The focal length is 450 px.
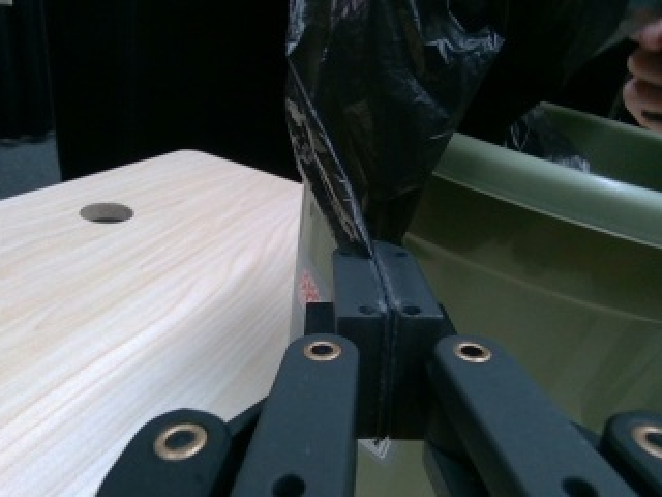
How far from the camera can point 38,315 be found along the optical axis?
1.006ft

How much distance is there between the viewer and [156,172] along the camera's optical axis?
57.1 centimetres

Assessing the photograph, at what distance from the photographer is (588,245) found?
114mm

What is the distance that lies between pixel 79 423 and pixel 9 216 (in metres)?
0.263

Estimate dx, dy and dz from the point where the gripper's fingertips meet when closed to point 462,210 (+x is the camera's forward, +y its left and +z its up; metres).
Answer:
(0.020, -0.029, 0.013)

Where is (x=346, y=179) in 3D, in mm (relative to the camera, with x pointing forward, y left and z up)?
(109, -4, 17)

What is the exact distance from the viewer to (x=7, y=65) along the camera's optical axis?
2055 millimetres

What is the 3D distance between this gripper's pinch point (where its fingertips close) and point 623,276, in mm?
67

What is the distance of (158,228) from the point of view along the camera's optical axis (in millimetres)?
446

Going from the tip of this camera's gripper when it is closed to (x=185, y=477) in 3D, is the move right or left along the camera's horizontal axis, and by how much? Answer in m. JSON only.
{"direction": "left", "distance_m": 0.026}

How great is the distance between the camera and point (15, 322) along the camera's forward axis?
11.71 inches

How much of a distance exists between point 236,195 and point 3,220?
24.2 cm

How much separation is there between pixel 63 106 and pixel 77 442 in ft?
4.695

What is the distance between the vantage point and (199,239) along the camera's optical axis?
0.446 m

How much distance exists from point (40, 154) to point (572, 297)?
2562mm

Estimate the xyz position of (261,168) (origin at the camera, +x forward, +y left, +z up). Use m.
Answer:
(1.577, 0.243, 0.280)

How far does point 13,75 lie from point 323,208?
2.599 m

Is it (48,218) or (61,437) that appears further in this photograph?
(48,218)

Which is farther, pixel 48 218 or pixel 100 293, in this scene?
pixel 48 218

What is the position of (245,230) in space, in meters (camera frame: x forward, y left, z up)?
(0.482, 0.092, 0.019)

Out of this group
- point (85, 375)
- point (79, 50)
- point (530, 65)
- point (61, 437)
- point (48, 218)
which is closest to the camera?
point (530, 65)

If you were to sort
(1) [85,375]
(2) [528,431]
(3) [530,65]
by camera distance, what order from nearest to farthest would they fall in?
(2) [528,431] < (3) [530,65] < (1) [85,375]

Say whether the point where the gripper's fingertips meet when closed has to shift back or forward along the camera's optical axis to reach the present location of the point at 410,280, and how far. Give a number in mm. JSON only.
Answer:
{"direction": "back", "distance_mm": 20}

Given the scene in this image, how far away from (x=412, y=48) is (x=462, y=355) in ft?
0.207

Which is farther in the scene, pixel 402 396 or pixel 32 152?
pixel 32 152

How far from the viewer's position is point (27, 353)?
277 mm

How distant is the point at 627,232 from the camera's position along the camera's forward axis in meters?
0.103
